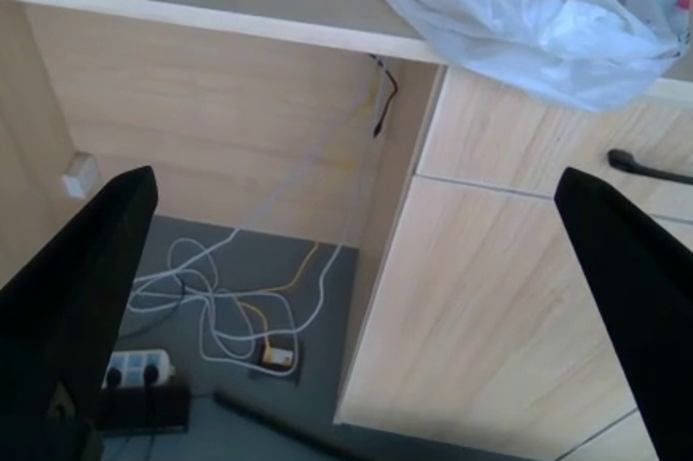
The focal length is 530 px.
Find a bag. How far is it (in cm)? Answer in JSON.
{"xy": [558, 16], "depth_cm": 32.2}
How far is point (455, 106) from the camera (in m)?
0.45
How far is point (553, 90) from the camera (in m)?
0.36
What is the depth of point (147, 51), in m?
1.01
